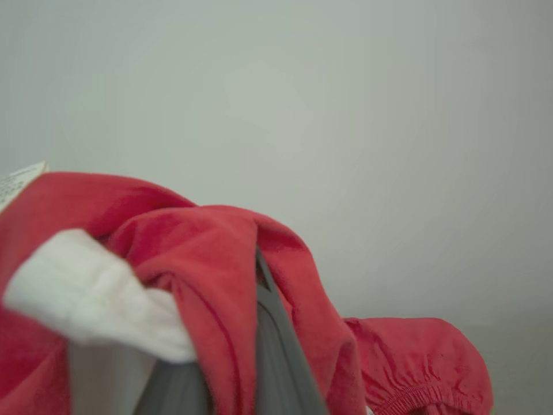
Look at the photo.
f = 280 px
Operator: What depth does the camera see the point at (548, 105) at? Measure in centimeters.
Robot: 63.1 centimeters.
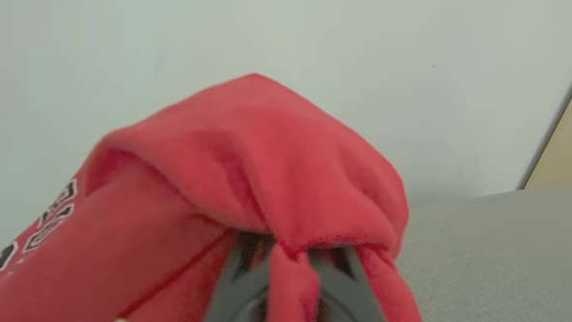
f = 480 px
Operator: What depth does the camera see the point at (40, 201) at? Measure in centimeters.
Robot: 60.2 centimeters.
